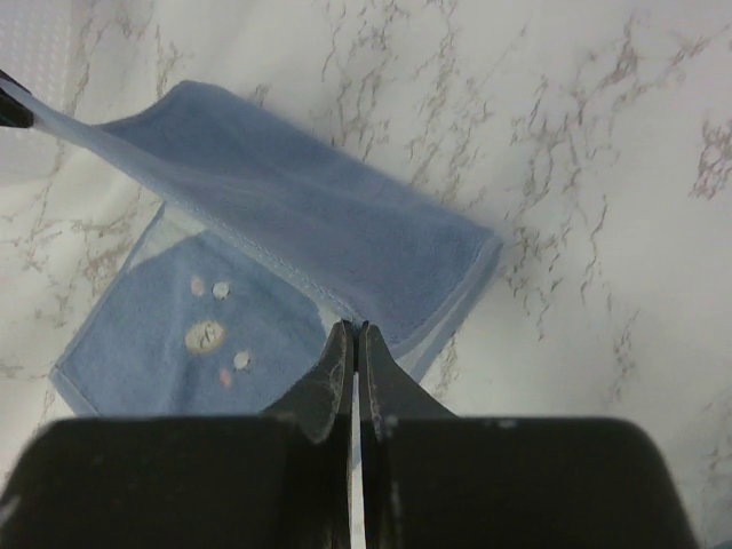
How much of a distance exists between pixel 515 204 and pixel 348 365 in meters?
0.218

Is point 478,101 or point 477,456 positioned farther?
point 478,101

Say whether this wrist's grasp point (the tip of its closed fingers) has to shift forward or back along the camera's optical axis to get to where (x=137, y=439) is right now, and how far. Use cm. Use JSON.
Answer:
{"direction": "back", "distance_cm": 11.5}

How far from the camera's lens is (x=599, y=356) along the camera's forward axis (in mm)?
259

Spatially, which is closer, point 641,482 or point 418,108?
point 641,482

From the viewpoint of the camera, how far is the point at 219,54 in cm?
38.2

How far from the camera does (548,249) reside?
27.8cm

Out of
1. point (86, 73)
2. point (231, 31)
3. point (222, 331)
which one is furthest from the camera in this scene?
point (86, 73)

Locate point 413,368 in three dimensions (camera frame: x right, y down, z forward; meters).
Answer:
(0.032, 0.060, 0.287)

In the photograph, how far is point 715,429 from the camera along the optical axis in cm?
23.7

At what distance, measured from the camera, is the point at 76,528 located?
30 millimetres

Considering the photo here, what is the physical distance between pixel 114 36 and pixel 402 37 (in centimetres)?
28.5

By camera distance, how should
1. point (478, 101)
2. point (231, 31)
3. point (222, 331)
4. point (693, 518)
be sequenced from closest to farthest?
point (693, 518), point (478, 101), point (222, 331), point (231, 31)

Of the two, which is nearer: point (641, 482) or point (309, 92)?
point (641, 482)

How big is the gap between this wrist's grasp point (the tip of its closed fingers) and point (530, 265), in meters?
0.170

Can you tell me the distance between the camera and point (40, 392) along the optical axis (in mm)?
371

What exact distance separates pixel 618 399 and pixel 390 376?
0.697ft

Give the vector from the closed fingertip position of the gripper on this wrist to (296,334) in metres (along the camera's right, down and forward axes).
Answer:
(-0.045, 0.021, 0.166)

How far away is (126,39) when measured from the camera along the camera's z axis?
417 mm

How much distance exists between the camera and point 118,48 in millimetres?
418

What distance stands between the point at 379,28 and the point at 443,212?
0.524 ft

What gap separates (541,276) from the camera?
276mm

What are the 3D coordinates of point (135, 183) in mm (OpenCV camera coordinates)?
(-197, -79, 382)

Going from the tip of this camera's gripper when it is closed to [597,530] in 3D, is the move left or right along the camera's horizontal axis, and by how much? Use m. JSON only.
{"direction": "right", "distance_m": 0.018}

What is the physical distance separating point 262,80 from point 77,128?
18.1cm

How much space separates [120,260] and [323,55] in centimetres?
23.6

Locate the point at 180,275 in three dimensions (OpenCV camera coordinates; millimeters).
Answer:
(-145, 0, 352)
